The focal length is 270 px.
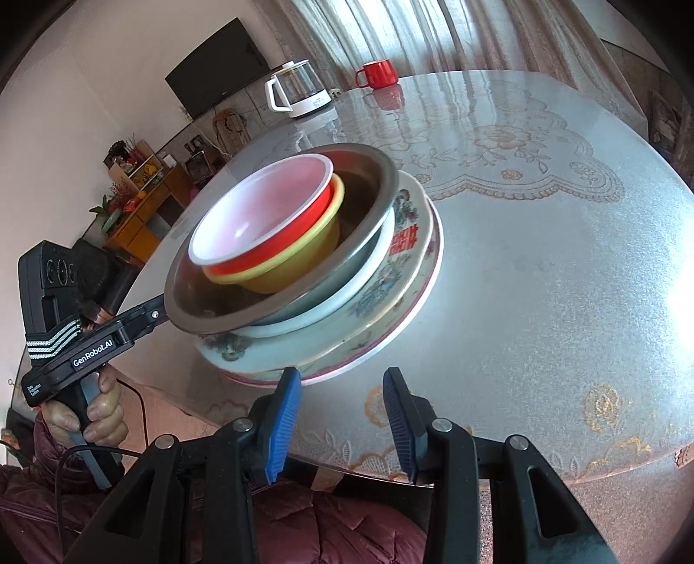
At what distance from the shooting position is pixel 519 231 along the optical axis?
158 millimetres

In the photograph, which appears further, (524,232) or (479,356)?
(524,232)

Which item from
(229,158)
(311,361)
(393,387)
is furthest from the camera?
(229,158)

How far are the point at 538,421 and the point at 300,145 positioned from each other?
1.758 ft

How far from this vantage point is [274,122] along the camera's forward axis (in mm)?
748

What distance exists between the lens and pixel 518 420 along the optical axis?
10.0cm

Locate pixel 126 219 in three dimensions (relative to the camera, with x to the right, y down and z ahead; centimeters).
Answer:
(-217.6, -85.3, 195.8)

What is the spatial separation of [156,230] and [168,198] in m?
0.409

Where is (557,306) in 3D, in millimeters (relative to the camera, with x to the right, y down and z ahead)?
(128, 2, 119)

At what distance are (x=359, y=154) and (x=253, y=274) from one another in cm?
11.0

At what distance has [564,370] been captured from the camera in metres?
0.100

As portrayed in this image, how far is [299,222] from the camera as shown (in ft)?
0.417

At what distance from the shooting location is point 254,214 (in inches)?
7.86

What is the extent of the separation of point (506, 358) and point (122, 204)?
333.2 centimetres

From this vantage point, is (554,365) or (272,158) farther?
(272,158)

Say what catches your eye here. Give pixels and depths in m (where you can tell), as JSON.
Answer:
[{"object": "red mug", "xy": [378, 74]}, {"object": "yellow bowl", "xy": [282, 278]}, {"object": "red bowl", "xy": [288, 235], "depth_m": 0.127}, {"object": "floral plate", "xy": [382, 286]}, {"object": "glass kettle", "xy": [299, 93]}, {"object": "dark television", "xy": [217, 65]}]

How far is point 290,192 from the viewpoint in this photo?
18.7cm

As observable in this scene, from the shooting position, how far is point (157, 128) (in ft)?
6.325
